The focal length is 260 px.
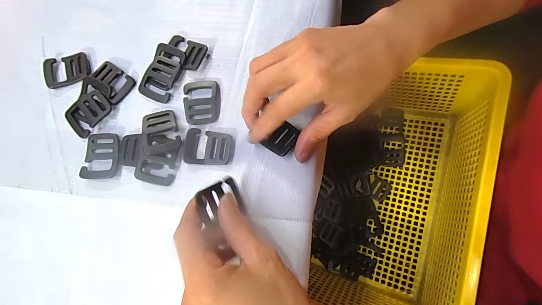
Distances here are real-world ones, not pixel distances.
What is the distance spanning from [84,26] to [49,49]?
43mm

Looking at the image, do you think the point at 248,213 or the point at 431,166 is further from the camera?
the point at 431,166

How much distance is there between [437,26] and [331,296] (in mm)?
295

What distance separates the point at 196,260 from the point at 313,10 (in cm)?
25.4

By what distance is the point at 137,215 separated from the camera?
0.237 meters

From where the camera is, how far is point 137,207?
23.8 cm

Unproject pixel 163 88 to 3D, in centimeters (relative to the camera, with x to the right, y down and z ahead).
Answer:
(-10.5, -6.3, 25.8)

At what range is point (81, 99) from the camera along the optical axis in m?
0.252

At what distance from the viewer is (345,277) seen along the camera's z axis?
36.2 centimetres

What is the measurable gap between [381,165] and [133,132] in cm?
31.9

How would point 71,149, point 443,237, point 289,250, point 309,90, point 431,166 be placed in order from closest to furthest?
1. point 309,90
2. point 289,250
3. point 71,149
4. point 443,237
5. point 431,166

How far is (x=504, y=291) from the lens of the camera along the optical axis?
11.53 inches

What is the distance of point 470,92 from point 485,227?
14.9 cm

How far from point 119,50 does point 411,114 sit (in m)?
0.377

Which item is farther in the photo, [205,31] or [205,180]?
[205,31]

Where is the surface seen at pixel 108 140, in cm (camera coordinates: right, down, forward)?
(-15.3, -1.2, 24.8)

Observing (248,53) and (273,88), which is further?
(248,53)

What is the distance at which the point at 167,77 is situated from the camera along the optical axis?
0.257 meters

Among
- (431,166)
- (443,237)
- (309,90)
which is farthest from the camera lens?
(431,166)

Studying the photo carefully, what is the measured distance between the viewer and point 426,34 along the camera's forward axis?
0.666 ft

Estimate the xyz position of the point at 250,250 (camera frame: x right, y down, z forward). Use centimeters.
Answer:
(-1.3, 6.4, 17.2)

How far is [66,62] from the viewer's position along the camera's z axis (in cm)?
26.9

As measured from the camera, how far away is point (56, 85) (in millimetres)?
261
